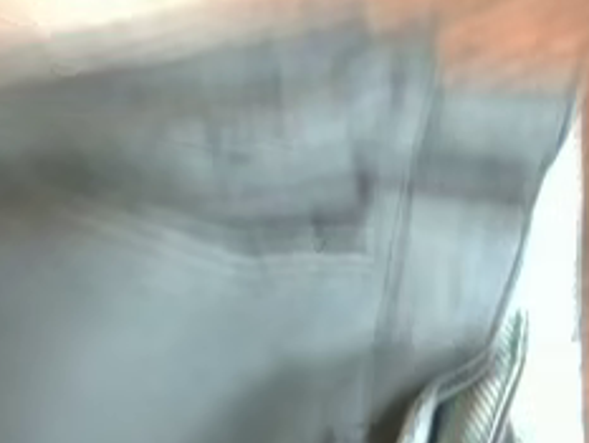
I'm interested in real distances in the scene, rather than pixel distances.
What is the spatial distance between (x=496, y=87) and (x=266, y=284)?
0.112 m

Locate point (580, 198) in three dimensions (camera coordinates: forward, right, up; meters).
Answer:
(0.316, 0.110, 0.008)

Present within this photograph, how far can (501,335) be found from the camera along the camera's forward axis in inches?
12.14

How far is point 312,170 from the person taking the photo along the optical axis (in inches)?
11.22

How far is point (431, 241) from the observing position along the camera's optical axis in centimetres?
29.9

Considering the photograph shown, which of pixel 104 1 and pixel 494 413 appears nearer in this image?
pixel 104 1

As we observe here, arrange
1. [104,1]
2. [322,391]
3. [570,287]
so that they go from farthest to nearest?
1. [570,287]
2. [322,391]
3. [104,1]

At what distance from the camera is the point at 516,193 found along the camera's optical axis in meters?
0.308

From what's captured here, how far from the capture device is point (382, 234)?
29.3cm

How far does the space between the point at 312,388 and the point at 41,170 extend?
117 millimetres

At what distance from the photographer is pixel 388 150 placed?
0.960 feet

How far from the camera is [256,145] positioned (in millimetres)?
279

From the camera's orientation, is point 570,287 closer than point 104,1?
No

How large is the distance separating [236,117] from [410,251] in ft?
0.258

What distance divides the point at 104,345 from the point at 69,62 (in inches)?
3.58

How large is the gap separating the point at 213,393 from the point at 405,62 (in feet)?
0.438

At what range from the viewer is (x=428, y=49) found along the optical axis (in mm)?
296

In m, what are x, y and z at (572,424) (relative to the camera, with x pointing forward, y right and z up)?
(0.319, 0.110, -0.080)

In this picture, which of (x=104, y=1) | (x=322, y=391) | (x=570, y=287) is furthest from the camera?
(x=570, y=287)

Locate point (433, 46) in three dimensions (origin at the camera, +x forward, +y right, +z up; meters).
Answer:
(0.297, 0.050, 0.062)

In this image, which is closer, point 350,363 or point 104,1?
point 104,1

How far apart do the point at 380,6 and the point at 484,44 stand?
4.2 cm

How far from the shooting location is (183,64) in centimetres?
27.1
